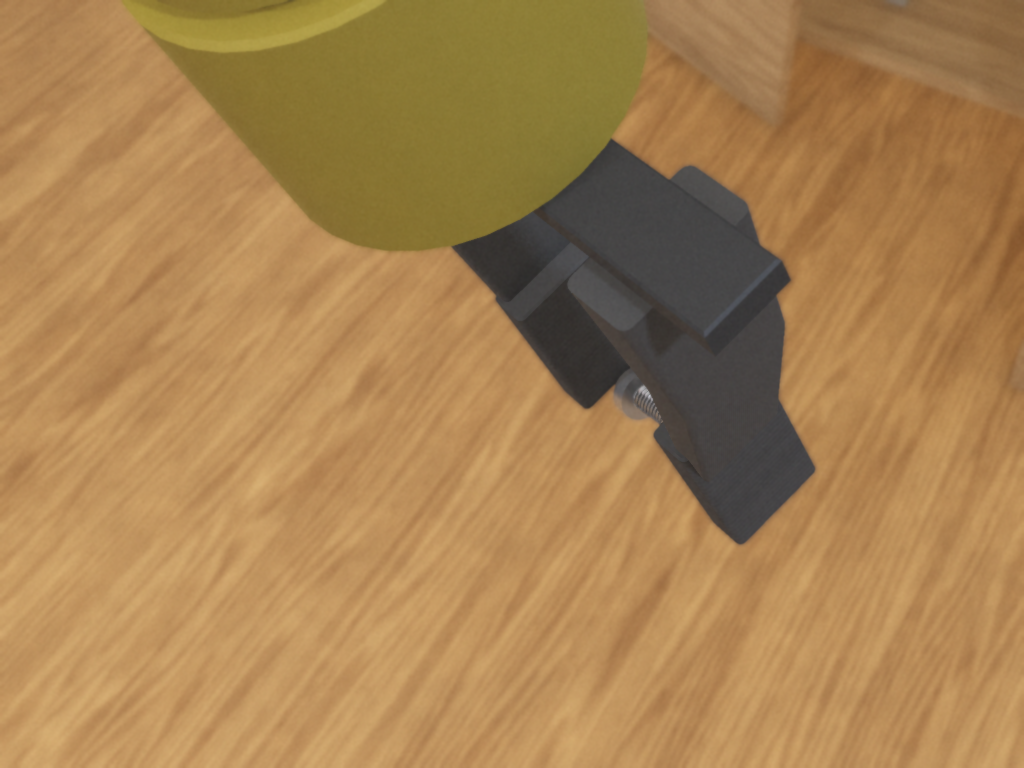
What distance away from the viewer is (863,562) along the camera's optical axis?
146.2 cm

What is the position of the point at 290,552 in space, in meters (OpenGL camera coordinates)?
(-0.198, -0.150, -1.470)

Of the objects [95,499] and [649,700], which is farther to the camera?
[95,499]

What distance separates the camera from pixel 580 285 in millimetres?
228

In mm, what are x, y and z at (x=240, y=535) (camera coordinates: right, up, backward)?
(-244, -136, -1483)

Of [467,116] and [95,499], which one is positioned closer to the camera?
[467,116]

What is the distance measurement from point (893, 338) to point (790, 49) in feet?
1.210

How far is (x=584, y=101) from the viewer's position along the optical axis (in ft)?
0.727

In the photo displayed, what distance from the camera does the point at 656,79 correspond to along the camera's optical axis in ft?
6.414

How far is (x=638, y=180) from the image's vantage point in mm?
225

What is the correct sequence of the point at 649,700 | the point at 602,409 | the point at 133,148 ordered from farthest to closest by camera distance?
the point at 133,148 → the point at 602,409 → the point at 649,700

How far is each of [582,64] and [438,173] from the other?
0.079 ft

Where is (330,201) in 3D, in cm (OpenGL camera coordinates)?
(-2.5, 2.5, -22.7)

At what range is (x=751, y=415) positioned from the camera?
0.284 metres

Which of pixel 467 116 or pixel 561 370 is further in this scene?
pixel 561 370

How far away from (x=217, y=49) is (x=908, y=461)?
4.623 feet

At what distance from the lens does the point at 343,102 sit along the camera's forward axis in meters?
0.204

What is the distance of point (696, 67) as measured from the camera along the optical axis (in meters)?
1.965

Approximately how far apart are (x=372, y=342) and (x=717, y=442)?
1.386 meters

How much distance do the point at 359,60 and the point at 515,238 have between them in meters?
0.122

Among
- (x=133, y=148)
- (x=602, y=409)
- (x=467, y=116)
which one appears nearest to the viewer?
(x=467, y=116)

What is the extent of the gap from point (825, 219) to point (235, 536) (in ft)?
2.397

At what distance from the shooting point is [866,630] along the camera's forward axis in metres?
1.412
